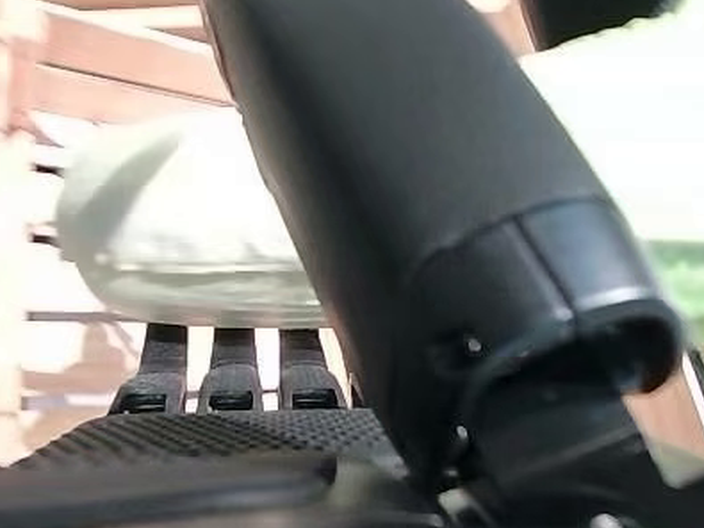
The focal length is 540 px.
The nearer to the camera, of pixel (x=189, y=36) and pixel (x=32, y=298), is pixel (x=32, y=298).
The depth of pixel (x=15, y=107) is 39 centimetres.
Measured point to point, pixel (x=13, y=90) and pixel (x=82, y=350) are 22 centimetres apart.
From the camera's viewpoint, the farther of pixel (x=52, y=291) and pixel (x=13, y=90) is pixel (x=52, y=291).
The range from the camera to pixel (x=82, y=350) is 45 centimetres.
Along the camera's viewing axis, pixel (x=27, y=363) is 42 centimetres out.
